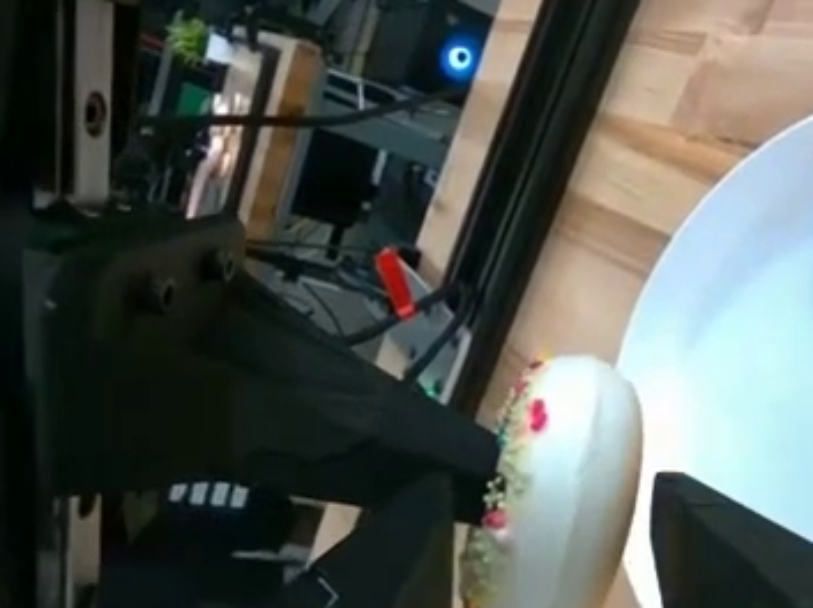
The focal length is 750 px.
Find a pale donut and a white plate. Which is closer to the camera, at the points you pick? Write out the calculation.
Pale donut: at (542, 551), depth ≈ 10.2 cm
White plate: at (779, 358), depth ≈ 26.7 cm
Compare the depths: 10.2 < 26.7
Closer: pale donut
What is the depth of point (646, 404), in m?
0.312
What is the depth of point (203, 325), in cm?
11.8
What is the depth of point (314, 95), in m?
1.314
